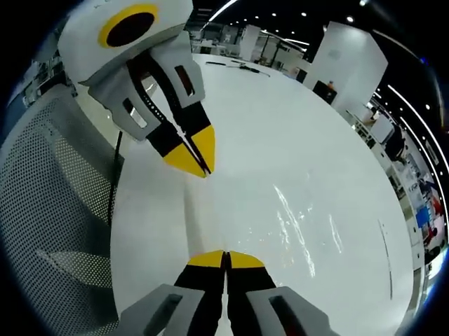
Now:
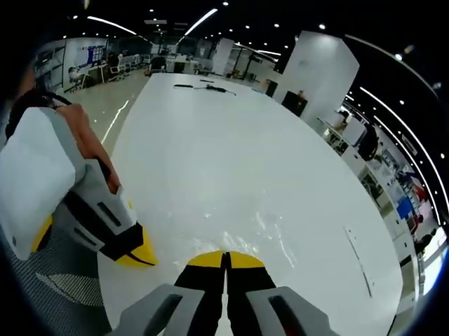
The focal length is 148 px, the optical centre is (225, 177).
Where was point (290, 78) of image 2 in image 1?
[320, 67]
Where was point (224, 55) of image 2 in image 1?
[251, 42]
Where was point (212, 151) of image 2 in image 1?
[255, 122]
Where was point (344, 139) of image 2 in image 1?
[372, 135]
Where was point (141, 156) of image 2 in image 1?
hidden
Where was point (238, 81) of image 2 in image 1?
[266, 67]
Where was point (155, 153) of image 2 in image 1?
hidden
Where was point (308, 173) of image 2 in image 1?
[345, 159]
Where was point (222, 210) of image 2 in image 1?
[272, 182]
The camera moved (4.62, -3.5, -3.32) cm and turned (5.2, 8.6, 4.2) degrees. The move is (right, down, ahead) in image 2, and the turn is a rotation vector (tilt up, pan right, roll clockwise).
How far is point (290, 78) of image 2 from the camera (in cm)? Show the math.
In image 1: (320, 67)
Lens distortion: too large to triangulate
Depth by eye ≈ 181.1 cm
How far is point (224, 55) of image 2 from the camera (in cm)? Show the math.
In image 1: (251, 42)
Lens distortion: too large to triangulate
Depth by eye ≈ 370.4 cm
